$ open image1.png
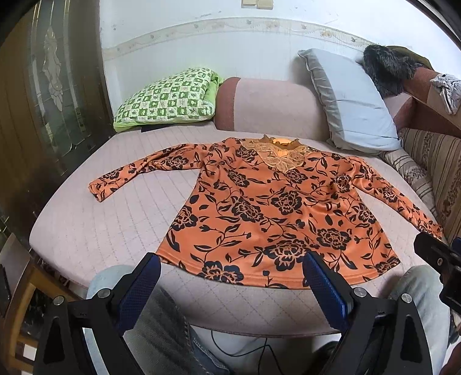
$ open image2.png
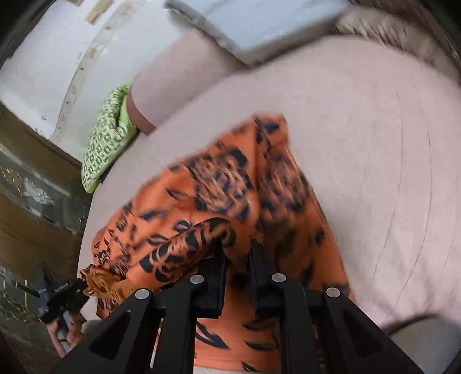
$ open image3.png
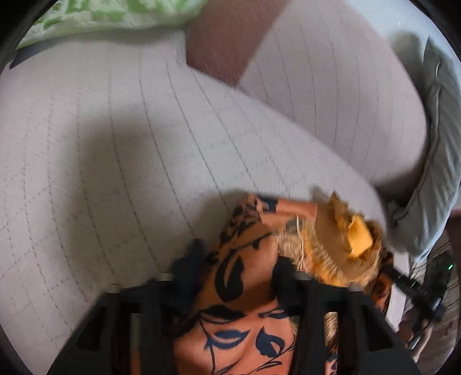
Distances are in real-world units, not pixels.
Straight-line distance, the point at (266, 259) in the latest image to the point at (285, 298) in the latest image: 0.023 m.
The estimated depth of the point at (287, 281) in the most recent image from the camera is 0.077 m.
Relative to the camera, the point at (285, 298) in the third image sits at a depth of 0.068 m.
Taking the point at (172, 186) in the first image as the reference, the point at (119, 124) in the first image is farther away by 0.255 m.
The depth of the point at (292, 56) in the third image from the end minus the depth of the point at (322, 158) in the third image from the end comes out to 0.247 m.
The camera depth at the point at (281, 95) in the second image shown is 0.244 m.
